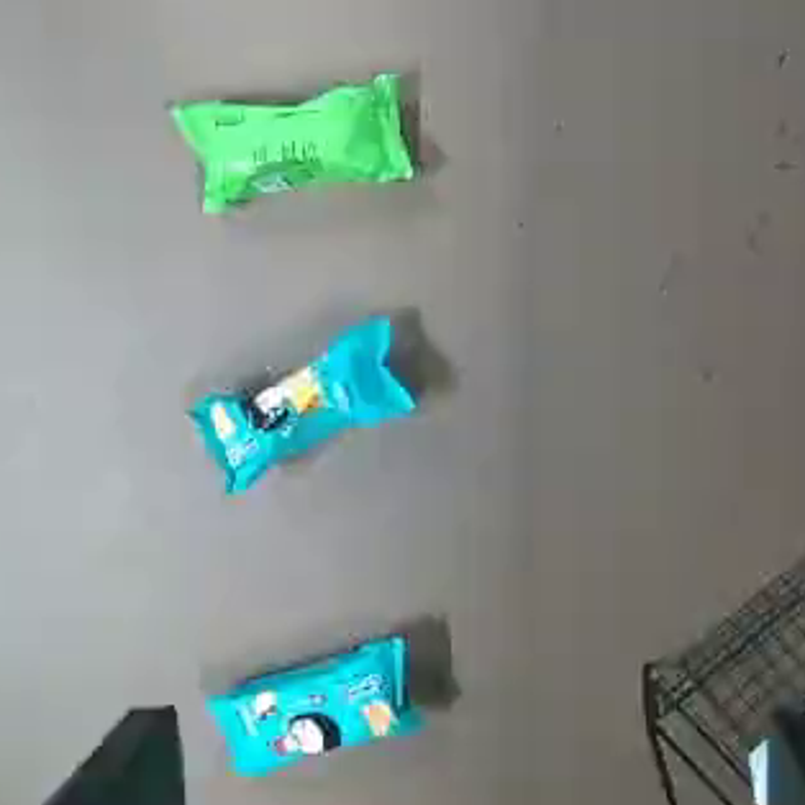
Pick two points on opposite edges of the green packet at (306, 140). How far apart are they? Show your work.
Real span ~ 10.9 cm
Opposite edges: (197, 157), (400, 127)
Apparent span = sqrt((400 - 197)**2 + (157 - 127)**2) = 205 px
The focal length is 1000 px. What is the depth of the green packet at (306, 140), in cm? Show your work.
Distance from the camera = focal length * real span / apparent span = 1000 * 10.9 / 205 = 53.2 cm
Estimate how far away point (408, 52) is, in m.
0.538
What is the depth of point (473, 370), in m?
0.559
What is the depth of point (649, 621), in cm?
56.8
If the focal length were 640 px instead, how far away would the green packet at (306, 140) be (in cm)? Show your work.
Distance from the camera = focal length * real span / apparent span = 640 * 10.9 / 205 = 34.0 cm
